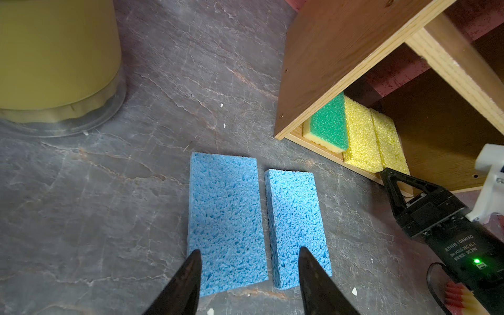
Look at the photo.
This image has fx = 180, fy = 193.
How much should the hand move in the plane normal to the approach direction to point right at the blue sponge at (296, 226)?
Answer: 0.058 metres to the right, 0.077 metres down
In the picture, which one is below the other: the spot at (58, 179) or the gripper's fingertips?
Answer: the gripper's fingertips
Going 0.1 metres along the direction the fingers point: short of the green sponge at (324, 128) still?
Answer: yep
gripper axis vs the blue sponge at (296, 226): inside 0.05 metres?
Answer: nope
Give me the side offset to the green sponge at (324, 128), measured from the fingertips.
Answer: 0.111 metres to the right
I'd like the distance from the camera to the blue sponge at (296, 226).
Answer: 0.211 metres
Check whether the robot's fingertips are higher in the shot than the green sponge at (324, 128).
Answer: nope
